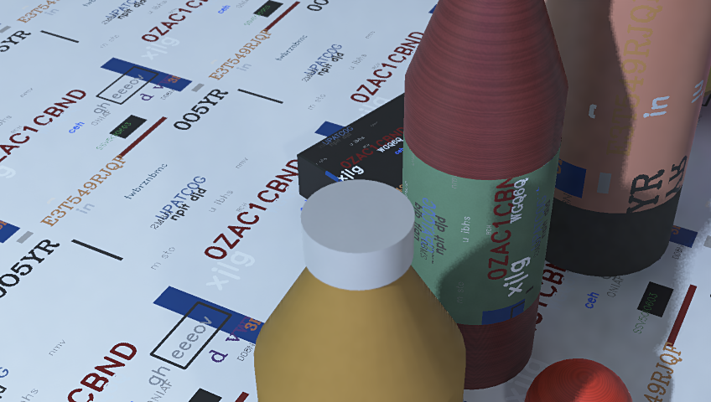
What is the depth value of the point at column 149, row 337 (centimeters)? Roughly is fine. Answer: 48
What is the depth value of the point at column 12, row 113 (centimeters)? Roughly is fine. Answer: 62
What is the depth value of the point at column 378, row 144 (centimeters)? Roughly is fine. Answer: 55
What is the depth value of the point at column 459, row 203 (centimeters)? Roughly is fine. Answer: 39
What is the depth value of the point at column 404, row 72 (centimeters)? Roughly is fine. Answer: 65
